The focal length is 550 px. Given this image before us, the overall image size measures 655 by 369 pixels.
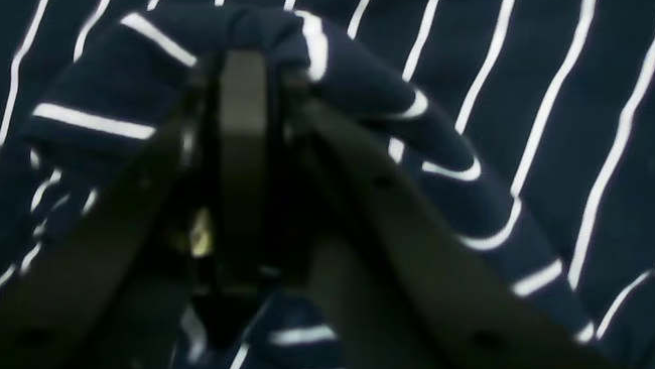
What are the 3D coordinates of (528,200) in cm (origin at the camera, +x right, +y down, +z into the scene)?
(7.1, 0.5, 21.1)

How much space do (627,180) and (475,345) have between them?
0.177 m

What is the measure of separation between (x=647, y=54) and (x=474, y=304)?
18.2 centimetres

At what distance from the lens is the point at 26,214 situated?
0.233m

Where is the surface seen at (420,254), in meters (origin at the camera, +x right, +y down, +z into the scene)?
(0.011, 0.008, 0.071)

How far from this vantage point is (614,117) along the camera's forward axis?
0.686 ft

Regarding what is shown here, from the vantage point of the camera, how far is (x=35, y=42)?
0.224m

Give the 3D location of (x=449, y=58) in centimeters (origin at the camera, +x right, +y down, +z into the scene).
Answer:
(4.5, -4.7, 21.0)

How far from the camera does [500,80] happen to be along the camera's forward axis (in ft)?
0.685

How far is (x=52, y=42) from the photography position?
22.4 cm

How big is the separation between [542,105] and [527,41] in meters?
0.024

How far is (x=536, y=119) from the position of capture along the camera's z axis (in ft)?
0.685

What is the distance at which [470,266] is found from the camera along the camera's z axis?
0.070 m

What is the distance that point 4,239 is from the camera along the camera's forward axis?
0.770 feet

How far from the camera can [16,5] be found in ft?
0.729
